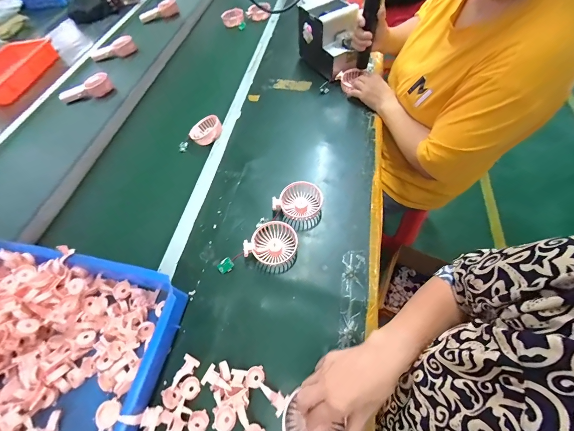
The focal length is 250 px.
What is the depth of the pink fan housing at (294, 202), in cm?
55.0
